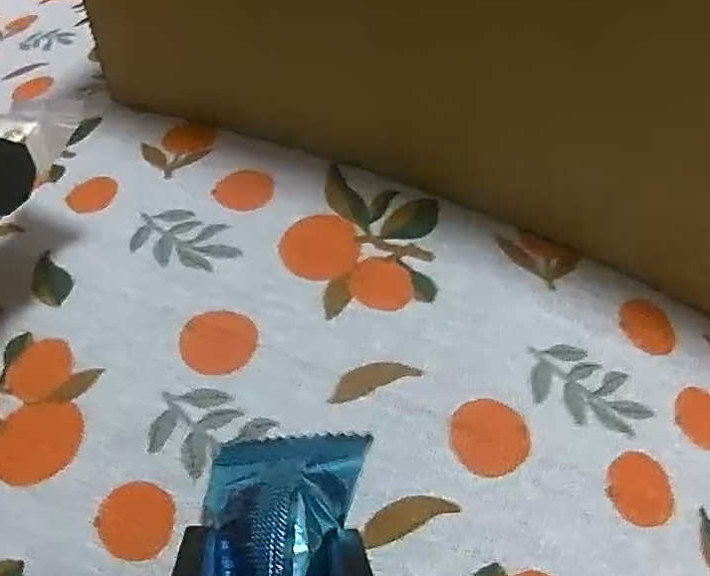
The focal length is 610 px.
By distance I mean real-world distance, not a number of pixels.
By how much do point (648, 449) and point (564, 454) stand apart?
0.084 feet

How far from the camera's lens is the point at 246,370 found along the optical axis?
0.153 meters

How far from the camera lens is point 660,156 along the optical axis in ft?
0.485

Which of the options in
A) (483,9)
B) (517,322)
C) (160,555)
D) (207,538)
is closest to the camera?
(207,538)

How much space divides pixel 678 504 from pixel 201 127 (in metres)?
0.201

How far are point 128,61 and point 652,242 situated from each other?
192mm

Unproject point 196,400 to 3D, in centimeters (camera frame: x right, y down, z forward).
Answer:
(-3.9, 2.8, 14.7)

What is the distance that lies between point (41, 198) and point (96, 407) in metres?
0.094

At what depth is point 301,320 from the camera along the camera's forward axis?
16.4cm

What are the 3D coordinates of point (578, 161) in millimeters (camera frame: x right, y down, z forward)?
(63, -37, 164)

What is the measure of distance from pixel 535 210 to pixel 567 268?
2.0cm

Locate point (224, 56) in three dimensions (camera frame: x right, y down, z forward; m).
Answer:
(-0.041, -0.079, 0.193)

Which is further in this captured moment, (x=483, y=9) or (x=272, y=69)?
(x=272, y=69)

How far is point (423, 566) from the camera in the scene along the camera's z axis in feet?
0.401

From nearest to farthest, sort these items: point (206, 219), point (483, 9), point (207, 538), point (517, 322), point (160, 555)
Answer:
point (207, 538), point (160, 555), point (483, 9), point (517, 322), point (206, 219)

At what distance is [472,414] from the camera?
148 mm

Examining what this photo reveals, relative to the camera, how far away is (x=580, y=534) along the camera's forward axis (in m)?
0.129

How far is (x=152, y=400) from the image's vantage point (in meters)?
0.146

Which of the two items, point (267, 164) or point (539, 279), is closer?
point (539, 279)

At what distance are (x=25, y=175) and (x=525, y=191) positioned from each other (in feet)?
0.459

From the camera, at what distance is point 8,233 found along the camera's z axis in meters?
0.185

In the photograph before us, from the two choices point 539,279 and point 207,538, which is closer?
point 207,538

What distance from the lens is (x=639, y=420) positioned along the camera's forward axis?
0.492 ft
